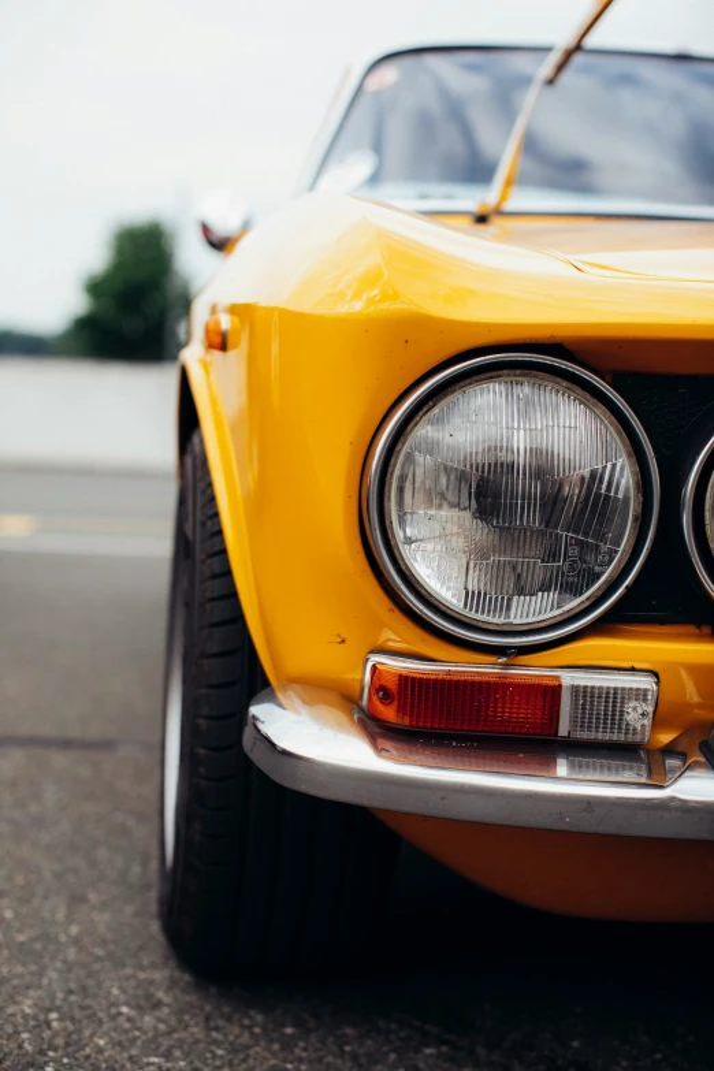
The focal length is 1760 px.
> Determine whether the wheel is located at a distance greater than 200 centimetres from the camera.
No.
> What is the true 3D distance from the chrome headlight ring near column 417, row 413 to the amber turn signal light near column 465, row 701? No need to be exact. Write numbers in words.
Twenty-one centimetres.
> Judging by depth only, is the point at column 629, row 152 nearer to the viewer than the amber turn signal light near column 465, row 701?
No.
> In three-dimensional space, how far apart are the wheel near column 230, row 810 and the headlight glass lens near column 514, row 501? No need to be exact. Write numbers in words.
Thirty-eight centimetres.
